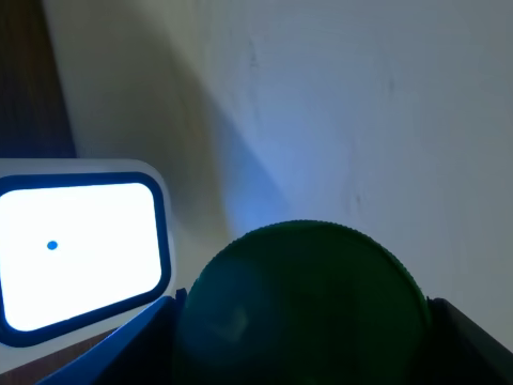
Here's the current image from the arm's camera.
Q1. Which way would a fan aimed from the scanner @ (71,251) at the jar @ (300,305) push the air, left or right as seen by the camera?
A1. right

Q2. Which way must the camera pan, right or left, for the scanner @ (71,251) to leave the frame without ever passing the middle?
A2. right

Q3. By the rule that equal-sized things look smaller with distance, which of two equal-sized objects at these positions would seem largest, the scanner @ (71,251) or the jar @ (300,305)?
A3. the jar

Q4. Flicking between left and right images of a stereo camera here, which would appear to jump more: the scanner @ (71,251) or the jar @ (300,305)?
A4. the jar

